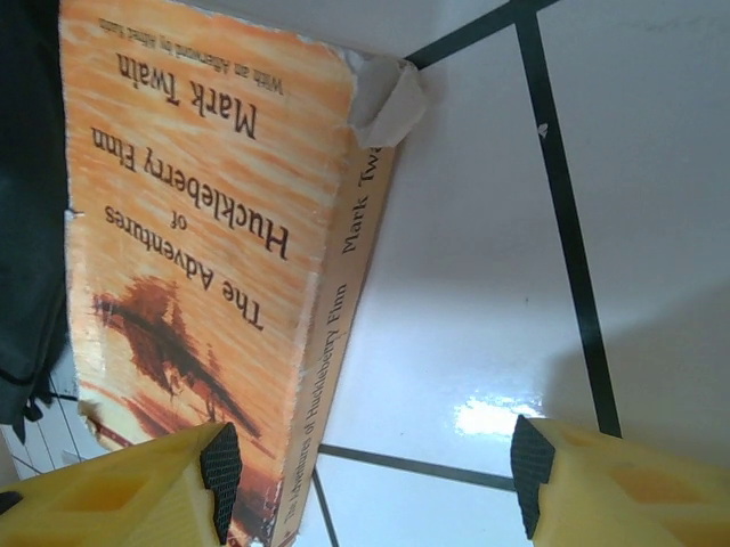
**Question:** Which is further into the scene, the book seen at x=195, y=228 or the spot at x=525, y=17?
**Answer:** the book seen at x=195, y=228

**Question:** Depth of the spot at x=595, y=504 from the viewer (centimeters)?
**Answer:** 6.1cm

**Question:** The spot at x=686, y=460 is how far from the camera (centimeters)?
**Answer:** 7.0cm

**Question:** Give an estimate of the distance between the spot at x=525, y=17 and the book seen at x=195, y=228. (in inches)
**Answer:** 3.7in

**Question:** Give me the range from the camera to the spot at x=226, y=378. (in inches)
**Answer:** 5.4in

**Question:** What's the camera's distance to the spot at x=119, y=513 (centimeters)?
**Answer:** 5.9cm

